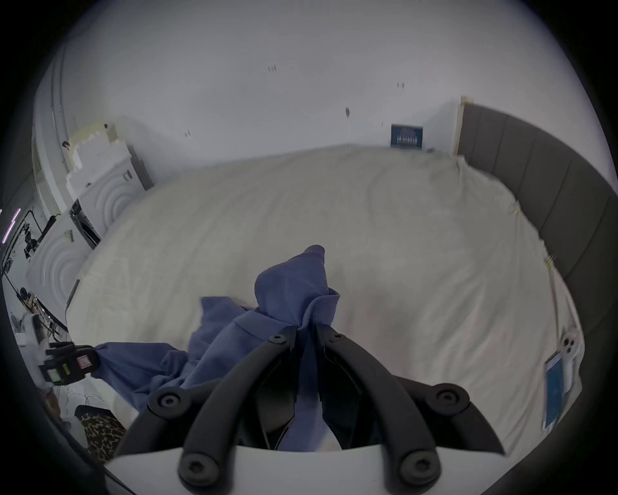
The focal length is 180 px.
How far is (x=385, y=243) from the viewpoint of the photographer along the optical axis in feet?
1.064

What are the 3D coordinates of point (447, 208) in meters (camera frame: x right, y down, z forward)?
(0.342, -0.099, 0.363)

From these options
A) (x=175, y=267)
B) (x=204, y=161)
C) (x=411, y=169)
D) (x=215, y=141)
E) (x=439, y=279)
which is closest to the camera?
(x=439, y=279)

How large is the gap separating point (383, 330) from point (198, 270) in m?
0.364

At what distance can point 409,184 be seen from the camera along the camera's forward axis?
17.93 inches

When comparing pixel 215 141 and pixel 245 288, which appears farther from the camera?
pixel 215 141

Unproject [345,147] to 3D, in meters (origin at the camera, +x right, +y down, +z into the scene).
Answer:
(0.173, -0.484, 0.789)

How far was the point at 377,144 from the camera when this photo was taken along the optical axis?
0.817m

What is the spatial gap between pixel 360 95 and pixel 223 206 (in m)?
0.800

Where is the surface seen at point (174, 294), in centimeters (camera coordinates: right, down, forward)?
(-27.9, 9.5, 30.5)

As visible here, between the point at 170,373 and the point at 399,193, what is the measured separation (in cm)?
60.5

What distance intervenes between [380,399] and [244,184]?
0.677 metres

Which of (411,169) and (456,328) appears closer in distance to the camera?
(456,328)

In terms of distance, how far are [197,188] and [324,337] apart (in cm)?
84.6

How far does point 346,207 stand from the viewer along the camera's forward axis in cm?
41.7

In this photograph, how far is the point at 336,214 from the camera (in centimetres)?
40.1

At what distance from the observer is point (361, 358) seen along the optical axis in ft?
0.222

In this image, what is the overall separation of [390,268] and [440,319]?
0.119m

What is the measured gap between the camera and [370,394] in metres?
0.046

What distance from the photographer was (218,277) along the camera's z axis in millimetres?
323

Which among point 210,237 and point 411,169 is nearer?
point 210,237

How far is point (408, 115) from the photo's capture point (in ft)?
2.199

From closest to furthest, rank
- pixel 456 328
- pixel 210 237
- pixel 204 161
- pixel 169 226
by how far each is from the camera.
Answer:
pixel 456 328
pixel 210 237
pixel 169 226
pixel 204 161
